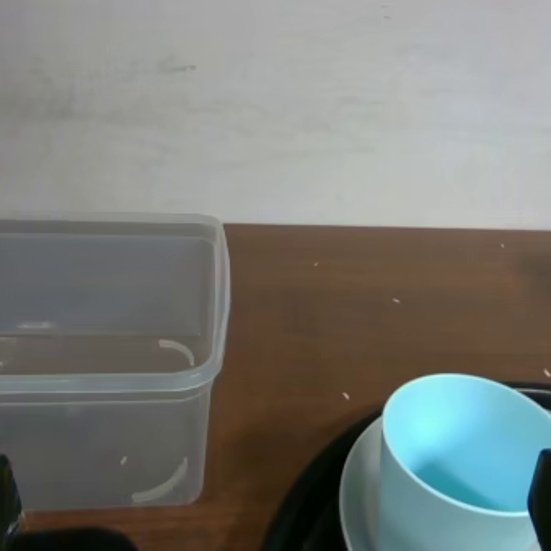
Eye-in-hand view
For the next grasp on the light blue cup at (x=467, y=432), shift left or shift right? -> Right.
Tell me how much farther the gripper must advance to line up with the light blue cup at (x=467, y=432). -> 128 millimetres.
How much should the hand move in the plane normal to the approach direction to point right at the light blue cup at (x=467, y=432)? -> Right 91 millimetres / down 99 millimetres.
